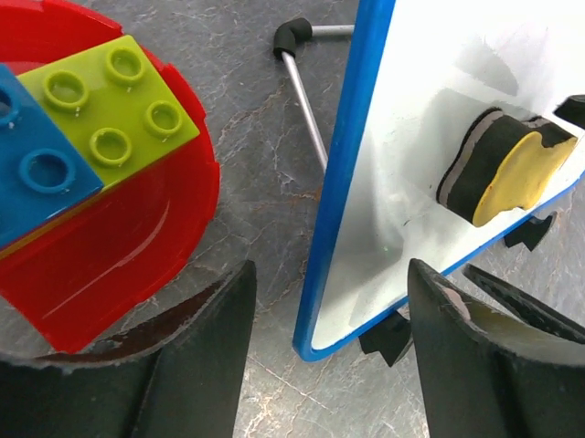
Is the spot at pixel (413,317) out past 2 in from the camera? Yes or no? Yes
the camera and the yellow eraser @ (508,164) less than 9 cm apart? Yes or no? No
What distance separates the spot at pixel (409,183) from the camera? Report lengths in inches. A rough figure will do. About 5 in.
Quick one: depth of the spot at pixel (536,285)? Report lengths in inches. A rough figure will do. 12 in.
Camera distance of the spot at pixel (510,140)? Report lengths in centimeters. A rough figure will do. 12 cm, roughly.
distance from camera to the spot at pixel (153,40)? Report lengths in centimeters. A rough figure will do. I'd say 16 cm.
